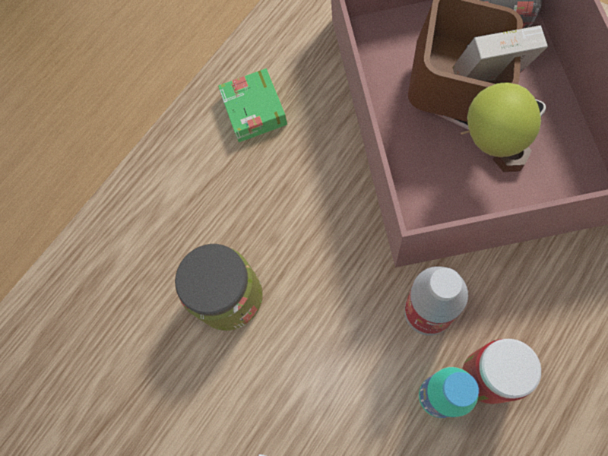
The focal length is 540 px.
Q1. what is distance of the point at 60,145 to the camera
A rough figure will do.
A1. 1510 millimetres

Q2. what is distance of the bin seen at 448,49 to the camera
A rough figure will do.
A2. 733 millimetres

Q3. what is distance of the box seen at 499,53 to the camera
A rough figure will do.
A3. 636 millimetres

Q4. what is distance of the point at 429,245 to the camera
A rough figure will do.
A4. 616 millimetres

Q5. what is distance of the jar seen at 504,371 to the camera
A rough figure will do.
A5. 529 millimetres

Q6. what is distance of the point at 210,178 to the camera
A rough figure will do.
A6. 750 millimetres

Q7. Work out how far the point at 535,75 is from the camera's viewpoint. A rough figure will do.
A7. 753 millimetres

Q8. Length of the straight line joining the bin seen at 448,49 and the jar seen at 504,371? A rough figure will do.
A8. 434 millimetres

